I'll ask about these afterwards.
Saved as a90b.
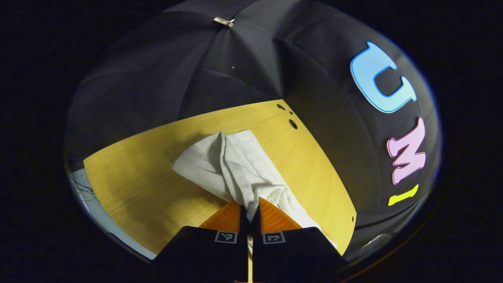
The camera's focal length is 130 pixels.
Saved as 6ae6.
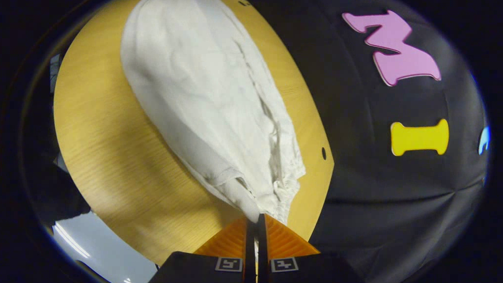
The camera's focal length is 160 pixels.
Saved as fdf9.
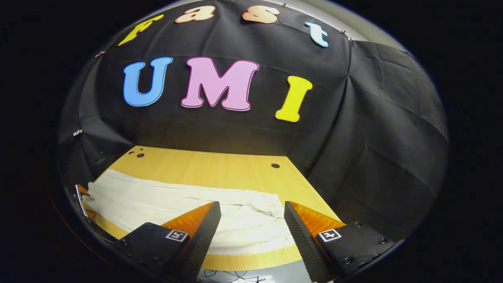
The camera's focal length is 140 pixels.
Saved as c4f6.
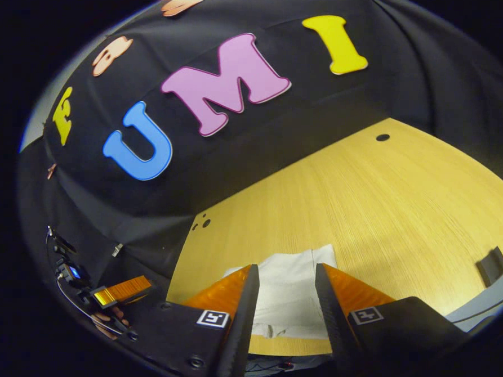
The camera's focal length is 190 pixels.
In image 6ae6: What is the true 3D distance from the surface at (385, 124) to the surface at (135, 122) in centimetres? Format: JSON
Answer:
{"value_cm": 87.8}
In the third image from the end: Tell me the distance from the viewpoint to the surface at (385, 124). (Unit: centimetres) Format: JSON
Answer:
{"value_cm": 55.7}
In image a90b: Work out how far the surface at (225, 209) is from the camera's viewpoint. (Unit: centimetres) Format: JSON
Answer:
{"value_cm": 9.9}
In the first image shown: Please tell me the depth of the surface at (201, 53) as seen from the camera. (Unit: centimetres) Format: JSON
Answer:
{"value_cm": 33.9}
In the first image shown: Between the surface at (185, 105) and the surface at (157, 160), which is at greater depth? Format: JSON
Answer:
{"value": "surface at (185, 105)"}
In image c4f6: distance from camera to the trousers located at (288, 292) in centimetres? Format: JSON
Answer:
{"value_cm": 32.4}
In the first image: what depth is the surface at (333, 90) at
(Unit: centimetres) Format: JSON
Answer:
{"value_cm": 39.1}
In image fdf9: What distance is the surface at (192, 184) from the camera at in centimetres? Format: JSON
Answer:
{"value_cm": 55.6}
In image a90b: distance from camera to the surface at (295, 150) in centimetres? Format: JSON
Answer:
{"value_cm": 39.5}
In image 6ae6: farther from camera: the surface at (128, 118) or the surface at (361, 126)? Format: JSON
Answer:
{"value": "surface at (361, 126)"}
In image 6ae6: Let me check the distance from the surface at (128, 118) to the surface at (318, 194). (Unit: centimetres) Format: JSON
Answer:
{"value_cm": 55.6}
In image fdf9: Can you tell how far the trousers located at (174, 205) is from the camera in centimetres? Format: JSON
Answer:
{"value_cm": 40.5}
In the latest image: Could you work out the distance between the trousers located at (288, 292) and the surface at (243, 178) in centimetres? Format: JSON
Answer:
{"value_cm": 55.2}
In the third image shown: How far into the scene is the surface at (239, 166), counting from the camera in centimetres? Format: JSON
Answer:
{"value_cm": 78.1}
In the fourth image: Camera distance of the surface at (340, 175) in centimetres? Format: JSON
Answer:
{"value_cm": 52.9}
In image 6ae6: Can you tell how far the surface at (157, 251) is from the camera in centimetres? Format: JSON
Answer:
{"value_cm": 10.4}
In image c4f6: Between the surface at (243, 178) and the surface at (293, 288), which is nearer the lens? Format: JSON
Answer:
{"value": "surface at (293, 288)"}
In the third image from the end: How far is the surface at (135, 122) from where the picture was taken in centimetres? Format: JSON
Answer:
{"value_cm": 13.2}
